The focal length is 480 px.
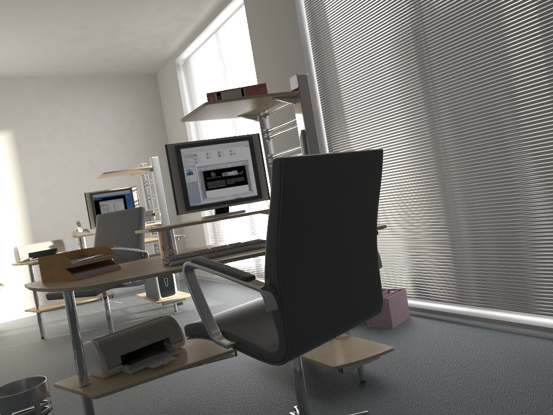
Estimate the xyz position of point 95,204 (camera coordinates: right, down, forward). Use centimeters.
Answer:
(-185, -3, 489)

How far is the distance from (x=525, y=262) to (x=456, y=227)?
0.46 meters

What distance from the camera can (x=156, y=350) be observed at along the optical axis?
231 centimetres

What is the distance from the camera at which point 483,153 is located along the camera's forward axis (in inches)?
106

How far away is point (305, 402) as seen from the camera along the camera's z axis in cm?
169

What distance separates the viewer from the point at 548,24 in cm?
229

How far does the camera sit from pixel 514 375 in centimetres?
210

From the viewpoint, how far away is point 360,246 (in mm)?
1609

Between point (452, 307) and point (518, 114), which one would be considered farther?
point (452, 307)

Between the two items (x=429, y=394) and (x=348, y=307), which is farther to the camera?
(x=429, y=394)

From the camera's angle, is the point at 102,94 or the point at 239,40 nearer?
the point at 239,40

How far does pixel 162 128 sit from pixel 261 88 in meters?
4.72

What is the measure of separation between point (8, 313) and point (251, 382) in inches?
180

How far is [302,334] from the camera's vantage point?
140 cm

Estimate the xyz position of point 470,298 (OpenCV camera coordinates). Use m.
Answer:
(1.18, 0.56, 2.93)

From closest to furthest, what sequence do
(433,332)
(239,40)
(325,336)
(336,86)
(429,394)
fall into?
(325,336) < (429,394) < (433,332) < (336,86) < (239,40)

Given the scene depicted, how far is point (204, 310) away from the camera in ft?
5.23

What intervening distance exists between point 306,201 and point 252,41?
3.52 m

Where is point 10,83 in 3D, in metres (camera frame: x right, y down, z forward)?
(-3.34, -1.55, 6.01)

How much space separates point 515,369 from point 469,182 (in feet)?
3.58

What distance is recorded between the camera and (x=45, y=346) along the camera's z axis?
414 cm

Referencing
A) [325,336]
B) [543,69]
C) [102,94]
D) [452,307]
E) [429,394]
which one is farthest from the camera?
[102,94]

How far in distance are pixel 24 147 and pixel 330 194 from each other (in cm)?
572
